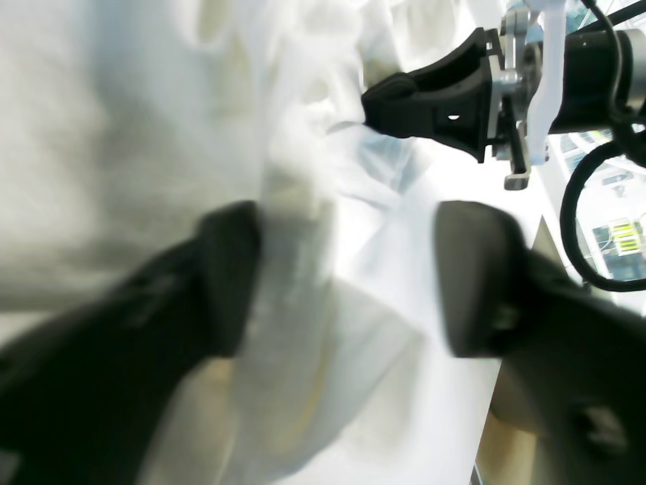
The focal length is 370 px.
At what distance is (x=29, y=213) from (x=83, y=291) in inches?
1.14

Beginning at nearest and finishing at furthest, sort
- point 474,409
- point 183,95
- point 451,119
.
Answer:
point 183,95
point 451,119
point 474,409

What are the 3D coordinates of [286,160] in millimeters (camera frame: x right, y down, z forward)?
(-17, -40, 182)

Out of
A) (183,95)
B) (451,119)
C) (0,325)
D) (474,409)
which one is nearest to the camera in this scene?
(0,325)

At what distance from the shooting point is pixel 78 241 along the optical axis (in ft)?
0.430

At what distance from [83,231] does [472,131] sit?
0.666 ft

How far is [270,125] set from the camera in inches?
6.97

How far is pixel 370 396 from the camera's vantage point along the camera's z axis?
0.709 ft

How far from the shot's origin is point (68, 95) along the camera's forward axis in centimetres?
13.4

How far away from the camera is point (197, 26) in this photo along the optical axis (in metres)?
0.164

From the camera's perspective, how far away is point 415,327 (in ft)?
0.864

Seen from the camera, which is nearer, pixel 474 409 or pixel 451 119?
pixel 451 119

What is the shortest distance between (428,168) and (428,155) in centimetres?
1.1

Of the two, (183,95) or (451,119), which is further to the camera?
(451,119)

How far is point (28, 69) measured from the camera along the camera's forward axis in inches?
5.03

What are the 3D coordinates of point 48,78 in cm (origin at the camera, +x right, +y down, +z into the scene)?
(-9.1, -5.5, 13.1)

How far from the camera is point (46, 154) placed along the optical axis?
0.128 metres

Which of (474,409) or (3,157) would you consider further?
(474,409)

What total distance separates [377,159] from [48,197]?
0.169 m

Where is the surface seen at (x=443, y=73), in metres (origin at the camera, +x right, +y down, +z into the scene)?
(0.077, -0.107, 0.226)

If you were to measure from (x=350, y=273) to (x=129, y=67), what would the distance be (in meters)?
0.149

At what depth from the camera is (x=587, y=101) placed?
7.77 inches

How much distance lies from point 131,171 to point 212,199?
0.106ft
